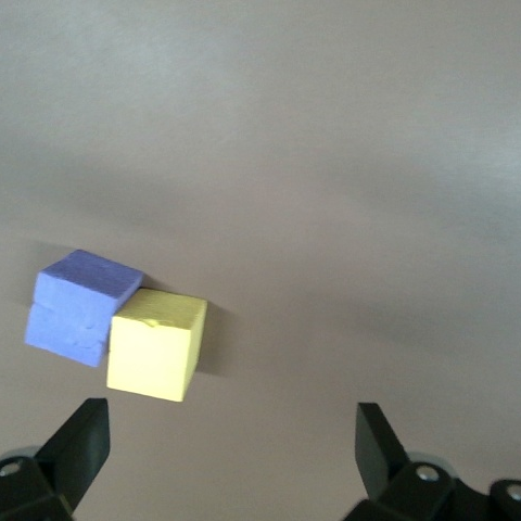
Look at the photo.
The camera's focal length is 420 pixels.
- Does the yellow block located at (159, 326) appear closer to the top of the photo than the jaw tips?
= yes
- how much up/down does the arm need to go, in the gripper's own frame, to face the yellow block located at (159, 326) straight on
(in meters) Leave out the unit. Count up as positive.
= 0.004
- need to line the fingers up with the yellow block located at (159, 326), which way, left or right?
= left
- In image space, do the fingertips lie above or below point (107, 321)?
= below
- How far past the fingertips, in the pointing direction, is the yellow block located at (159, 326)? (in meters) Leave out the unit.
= 0.147
